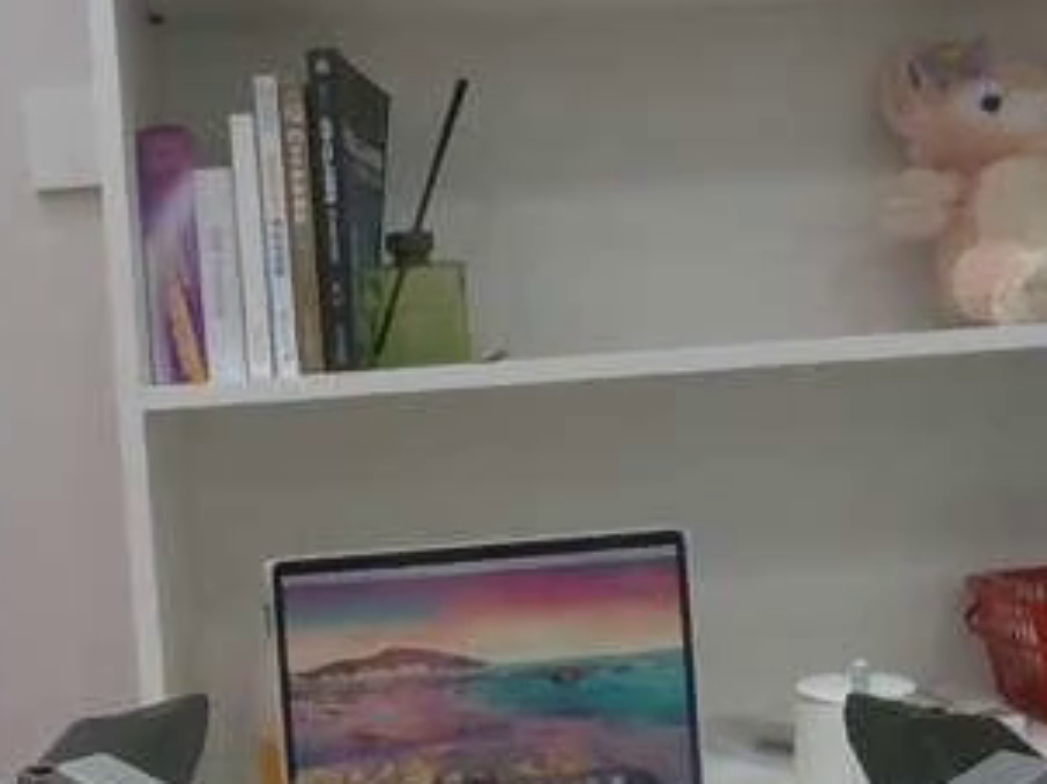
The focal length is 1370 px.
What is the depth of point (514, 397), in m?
1.273
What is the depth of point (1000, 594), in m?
1.202
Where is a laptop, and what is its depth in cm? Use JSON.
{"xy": [487, 681], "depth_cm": 97.6}
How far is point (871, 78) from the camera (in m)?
1.295
